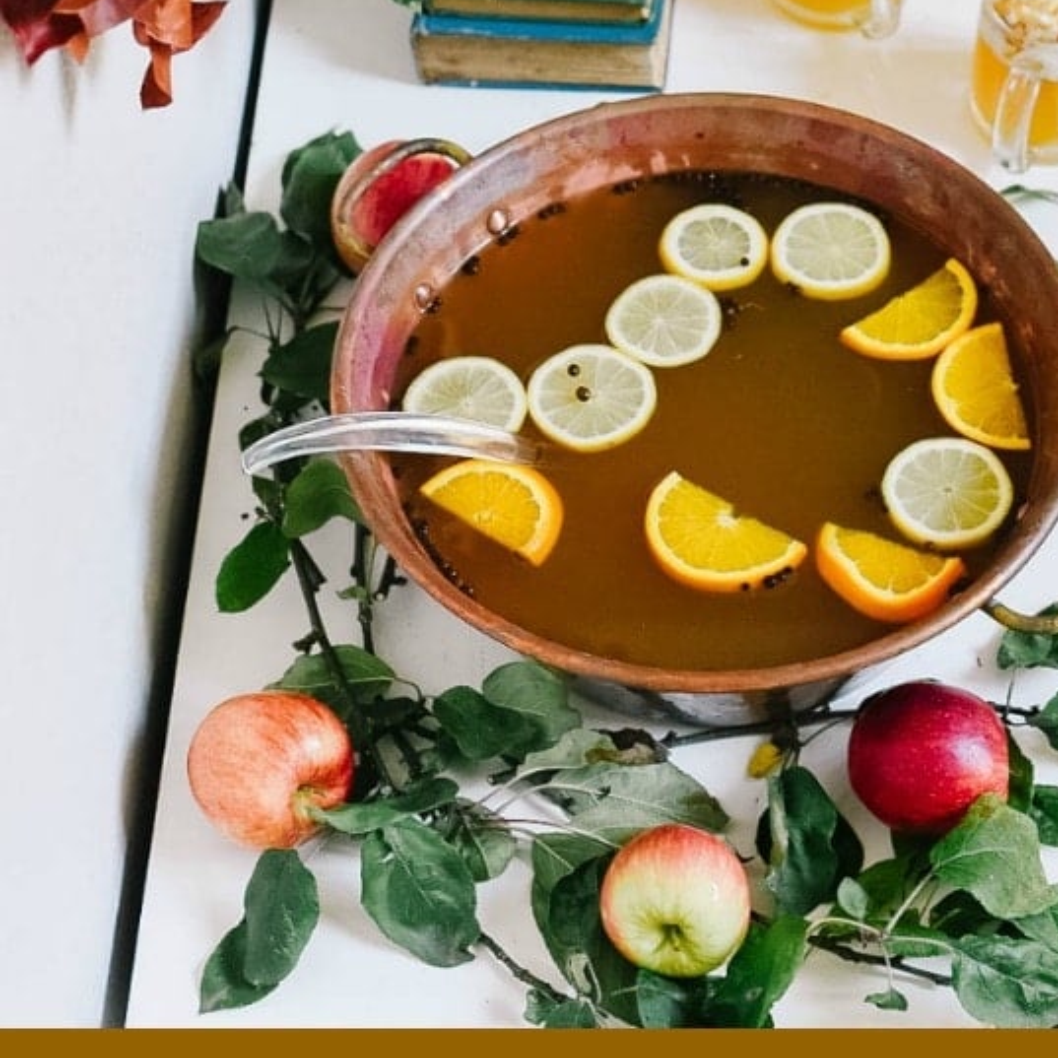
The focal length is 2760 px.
For the silver ladle and the blue book at pixel (560,38), which is farther from the camera?
the blue book
What's the distance from my viewpoint to the glass mug at pixel (1053,52) (meters)?
1.49 m
Say the depth of point (473,330). (Unit: meters)
1.44 m
What's the range from the camera to the copper pot (meters)?
1.46 m
Can you tell how far point (456,950) is from the camera (meters)?
1.29 m
I'm checking: point (970,804) further than 1.8 m from the camera? (Y/N)
N
Depth of point (434,863) from the viewer (meters)?
1.29 m
